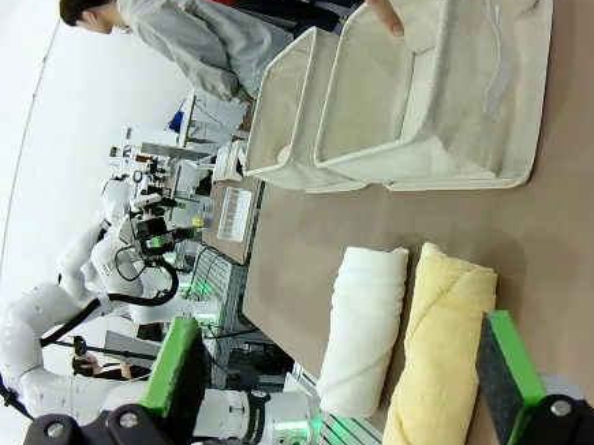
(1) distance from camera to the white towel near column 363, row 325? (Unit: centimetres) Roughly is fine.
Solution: 57 cm
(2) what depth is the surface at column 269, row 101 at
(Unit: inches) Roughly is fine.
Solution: 37 in
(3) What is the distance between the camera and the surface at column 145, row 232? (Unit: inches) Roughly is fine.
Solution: 47 in
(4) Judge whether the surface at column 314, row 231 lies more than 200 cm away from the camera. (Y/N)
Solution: N
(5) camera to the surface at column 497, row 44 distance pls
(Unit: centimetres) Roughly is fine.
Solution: 42 cm
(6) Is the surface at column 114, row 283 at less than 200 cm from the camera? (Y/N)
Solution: Y
